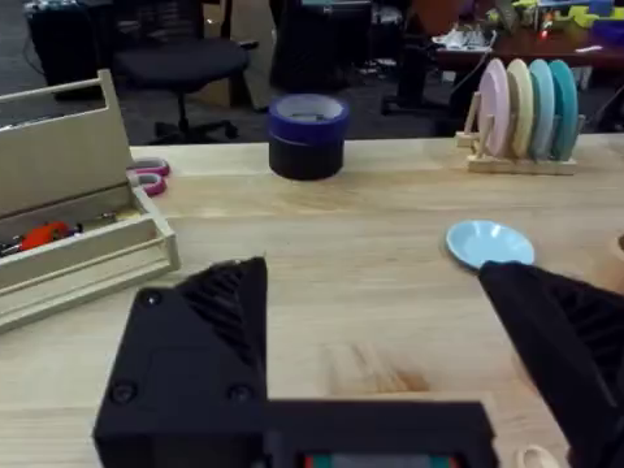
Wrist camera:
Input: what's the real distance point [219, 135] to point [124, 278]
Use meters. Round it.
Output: Roughly 2.3 m in a straight line.
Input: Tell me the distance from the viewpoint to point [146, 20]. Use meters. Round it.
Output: I'd estimate 2.4 m.
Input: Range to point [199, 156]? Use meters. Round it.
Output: 0.6 m.
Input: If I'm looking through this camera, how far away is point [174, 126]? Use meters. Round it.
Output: Roughly 2.5 m from the viewpoint.
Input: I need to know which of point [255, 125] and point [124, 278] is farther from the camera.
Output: The farther one is point [255, 125].
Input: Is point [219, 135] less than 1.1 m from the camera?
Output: no
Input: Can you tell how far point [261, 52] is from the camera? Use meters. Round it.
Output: The depth is 2.8 m.
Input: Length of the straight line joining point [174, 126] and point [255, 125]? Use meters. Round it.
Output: Looks like 0.5 m.
